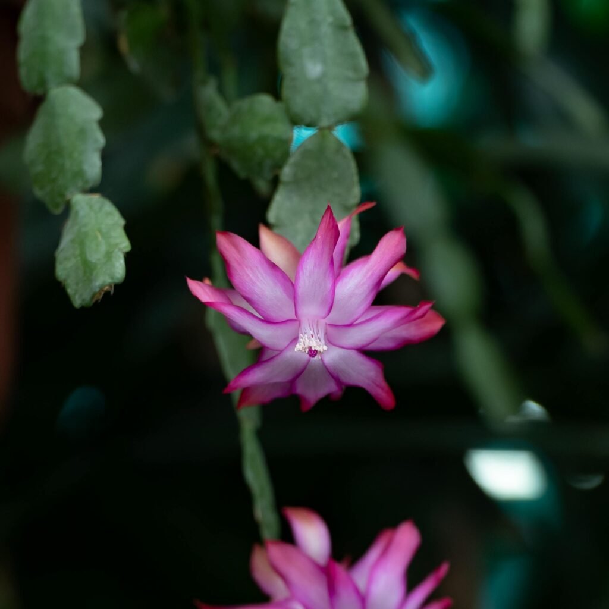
Input: Find the distance between the pink flower located at (314, 313) and the pointed pink petal located at (317, 272). Measure in cm.
Output: Just about 1.3 cm.
Input: Can you measure the flower center located at (311, 338) to the surface at (336, 296)? Measure in cm.
Output: About 1.2 cm apart.
Input: what is distance between the flat leaf segment located at (65, 147) and the surface at (340, 330)
Measure in cm.
Output: approx 8.5 cm
Input: In this photo, does the pointed pink petal located at (317, 272) lie less than 39 cm from the point the shot was taken from?
Output: Yes
Input: Say how far the surface at (319, 155) is from the surface at (250, 414). Measure in cm.
Output: About 6.8 cm, straight-line.
Input: From this vantage point, how far off is the surface at (336, 296)? Measure in cm.
Output: 28.7 cm, roughly.
